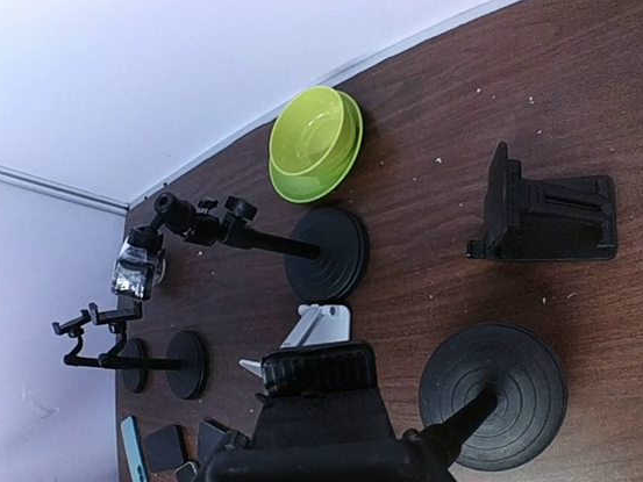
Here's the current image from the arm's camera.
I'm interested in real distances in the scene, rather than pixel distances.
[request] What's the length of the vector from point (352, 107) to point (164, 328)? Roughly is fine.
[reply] 50 cm
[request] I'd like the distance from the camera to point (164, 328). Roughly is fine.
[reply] 66 cm
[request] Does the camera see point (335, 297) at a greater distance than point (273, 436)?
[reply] yes
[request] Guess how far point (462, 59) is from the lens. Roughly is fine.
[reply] 38 cm
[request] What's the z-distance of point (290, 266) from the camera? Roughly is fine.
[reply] 46 cm
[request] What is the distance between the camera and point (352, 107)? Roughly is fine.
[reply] 44 cm
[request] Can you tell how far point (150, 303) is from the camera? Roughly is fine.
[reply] 71 cm
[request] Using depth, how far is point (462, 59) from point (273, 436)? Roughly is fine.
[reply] 42 cm
